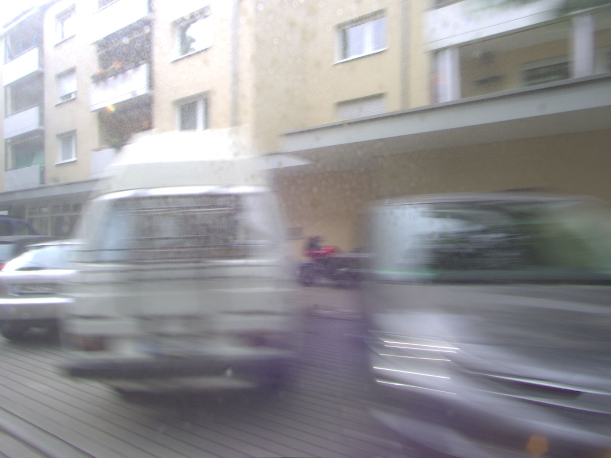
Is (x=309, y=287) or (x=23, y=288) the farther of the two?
(x=309, y=287)

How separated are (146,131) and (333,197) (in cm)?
728

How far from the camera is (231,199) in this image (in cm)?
314

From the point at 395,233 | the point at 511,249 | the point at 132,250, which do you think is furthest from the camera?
the point at 511,249

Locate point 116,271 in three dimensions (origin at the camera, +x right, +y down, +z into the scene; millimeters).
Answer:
(-1446, 316, 2788)

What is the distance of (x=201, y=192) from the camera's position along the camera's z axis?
3068 millimetres

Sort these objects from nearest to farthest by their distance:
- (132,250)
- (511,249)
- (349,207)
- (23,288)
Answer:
1. (132,250)
2. (511,249)
3. (23,288)
4. (349,207)

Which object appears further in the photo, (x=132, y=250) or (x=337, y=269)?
(x=337, y=269)

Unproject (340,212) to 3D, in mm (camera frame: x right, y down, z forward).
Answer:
(943, -421, 10242)

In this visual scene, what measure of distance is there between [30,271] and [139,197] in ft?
10.2

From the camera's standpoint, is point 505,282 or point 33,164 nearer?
point 505,282

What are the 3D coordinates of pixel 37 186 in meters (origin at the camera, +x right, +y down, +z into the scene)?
(-13.26, -2.05, 17.86)

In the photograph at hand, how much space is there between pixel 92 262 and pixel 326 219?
25.9ft

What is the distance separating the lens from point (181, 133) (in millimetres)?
3389

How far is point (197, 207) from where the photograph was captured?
8.85 ft

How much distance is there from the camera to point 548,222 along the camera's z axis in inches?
112

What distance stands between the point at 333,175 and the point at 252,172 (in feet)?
24.0

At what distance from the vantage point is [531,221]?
113 inches

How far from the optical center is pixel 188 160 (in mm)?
3216

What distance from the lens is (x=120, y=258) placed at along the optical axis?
2.95 meters

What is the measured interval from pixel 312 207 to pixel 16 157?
62.7 ft

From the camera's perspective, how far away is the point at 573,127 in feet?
20.7

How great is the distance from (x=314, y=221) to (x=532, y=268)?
7824mm
